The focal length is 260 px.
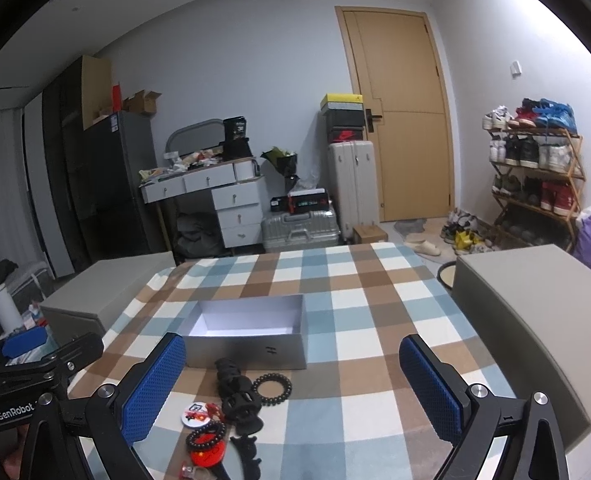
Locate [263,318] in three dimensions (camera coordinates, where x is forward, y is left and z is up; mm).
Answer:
(401, 52, -127)

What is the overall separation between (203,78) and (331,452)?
255.4cm

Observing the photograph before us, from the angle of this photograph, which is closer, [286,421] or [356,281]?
[286,421]

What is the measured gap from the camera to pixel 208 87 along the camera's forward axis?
191.7 centimetres

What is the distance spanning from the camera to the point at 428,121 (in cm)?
193.6

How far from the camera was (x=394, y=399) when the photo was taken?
0.240 m

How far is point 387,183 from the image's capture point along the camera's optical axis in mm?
2165

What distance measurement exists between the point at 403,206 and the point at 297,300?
2.140 meters

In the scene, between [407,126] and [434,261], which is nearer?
[434,261]

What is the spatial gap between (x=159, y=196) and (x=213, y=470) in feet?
6.530

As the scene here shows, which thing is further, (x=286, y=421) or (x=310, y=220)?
(x=310, y=220)

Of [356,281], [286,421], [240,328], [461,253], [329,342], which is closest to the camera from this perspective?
[286,421]

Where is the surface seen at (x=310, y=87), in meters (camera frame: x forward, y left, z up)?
(1.906, -0.126, 1.311)

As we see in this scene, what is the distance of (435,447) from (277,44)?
2.552m

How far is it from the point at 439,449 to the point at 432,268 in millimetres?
1335

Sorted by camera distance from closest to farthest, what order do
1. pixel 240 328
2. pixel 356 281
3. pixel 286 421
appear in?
pixel 286 421
pixel 240 328
pixel 356 281

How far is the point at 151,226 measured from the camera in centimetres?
195.8

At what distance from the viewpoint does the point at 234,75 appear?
1.879 meters

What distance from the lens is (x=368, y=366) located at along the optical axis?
29.9cm

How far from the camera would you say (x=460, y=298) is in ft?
1.386

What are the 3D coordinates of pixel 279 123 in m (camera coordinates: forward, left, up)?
(2.026, 0.134, 1.001)

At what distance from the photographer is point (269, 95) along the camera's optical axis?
1944 millimetres

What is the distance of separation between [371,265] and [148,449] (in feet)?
1.849
